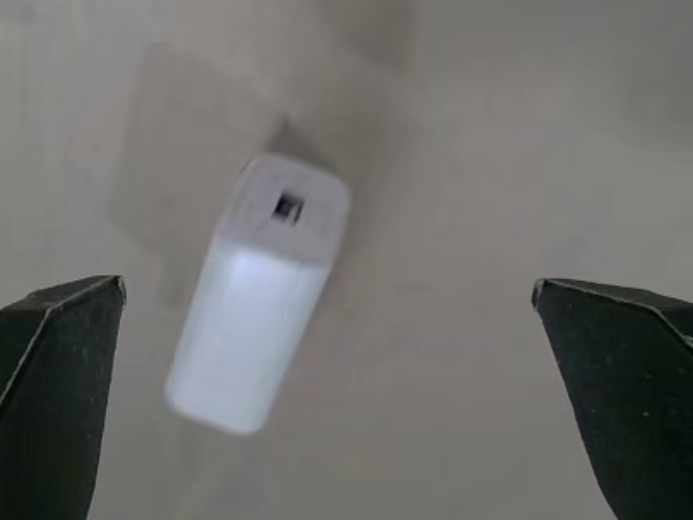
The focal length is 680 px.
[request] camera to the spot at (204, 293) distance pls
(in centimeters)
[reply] 13.4 centimeters.
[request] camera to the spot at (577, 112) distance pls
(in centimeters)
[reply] 14.4 centimeters.
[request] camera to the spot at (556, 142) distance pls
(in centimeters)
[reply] 14.8 centimeters.
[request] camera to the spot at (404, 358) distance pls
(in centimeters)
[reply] 17.9 centimeters.
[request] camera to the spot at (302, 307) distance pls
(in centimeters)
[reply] 13.2 centimeters.
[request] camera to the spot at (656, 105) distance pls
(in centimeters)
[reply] 14.2 centimeters.
